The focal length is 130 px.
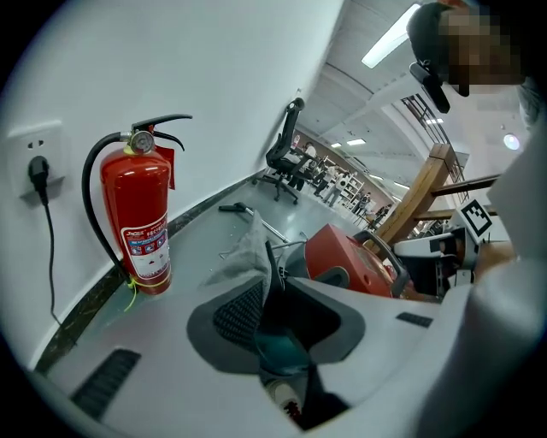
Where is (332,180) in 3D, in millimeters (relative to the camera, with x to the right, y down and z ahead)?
(2193, -1283, 4464)

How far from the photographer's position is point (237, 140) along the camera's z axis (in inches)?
26.62

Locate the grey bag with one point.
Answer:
[241, 250]

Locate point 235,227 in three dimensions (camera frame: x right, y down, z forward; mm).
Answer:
(-223, 75, 751)

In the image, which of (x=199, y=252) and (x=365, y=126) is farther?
(x=365, y=126)

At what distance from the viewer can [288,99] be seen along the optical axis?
1.091m

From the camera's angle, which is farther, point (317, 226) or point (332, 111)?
point (332, 111)

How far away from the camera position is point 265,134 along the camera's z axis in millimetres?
1128

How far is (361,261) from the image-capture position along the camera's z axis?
0.164 metres

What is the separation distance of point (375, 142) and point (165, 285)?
530.1 cm

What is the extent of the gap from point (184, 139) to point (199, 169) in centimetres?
18.0

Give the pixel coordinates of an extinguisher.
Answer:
[138, 218]

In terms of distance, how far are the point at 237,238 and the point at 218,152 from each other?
45.3 centimetres

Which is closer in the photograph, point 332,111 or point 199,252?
point 199,252

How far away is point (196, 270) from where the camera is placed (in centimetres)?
43.1

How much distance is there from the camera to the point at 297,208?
5.437 ft

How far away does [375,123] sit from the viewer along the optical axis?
2.415 m

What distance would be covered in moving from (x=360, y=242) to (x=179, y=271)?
0.568 metres

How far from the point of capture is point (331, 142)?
4961 millimetres
